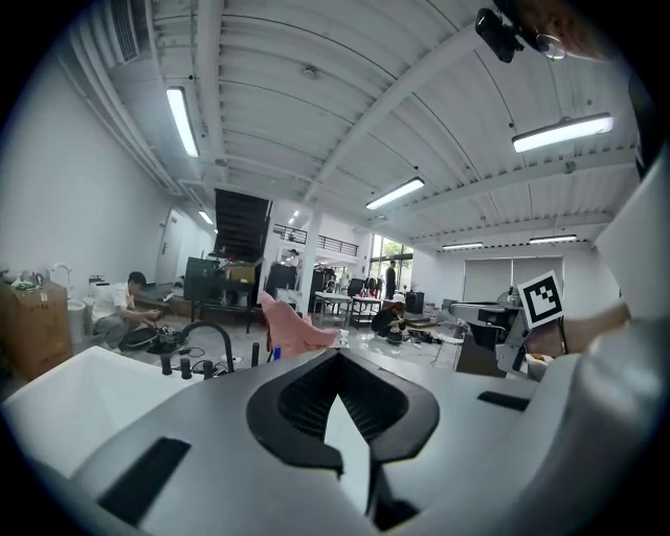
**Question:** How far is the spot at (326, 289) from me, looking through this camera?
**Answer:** 3.839 metres

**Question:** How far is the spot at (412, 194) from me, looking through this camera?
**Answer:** 2.691 metres

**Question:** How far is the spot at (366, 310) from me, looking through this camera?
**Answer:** 4.438 metres

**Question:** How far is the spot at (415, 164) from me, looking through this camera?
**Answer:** 1.940 metres

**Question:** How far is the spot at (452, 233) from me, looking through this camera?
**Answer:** 3.866 metres

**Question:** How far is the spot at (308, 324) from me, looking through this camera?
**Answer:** 1.332 metres

